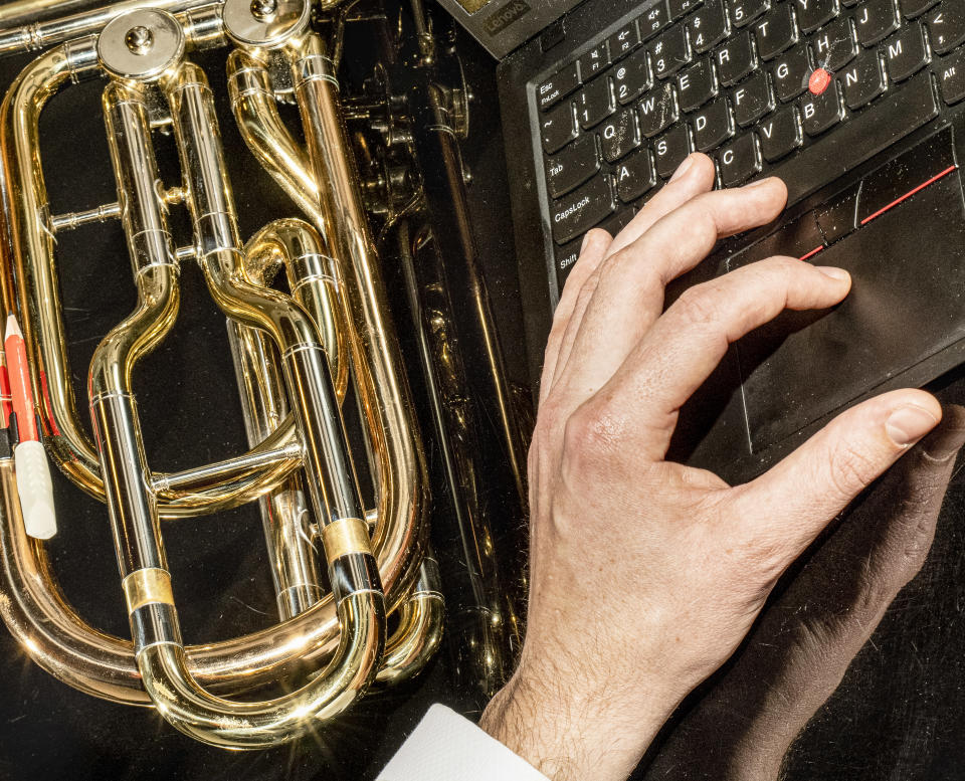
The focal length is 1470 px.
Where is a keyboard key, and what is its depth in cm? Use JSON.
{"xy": [860, 138], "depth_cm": 59.4}
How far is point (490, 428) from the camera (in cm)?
73.7
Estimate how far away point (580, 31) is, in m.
0.719
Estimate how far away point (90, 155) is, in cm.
87.4
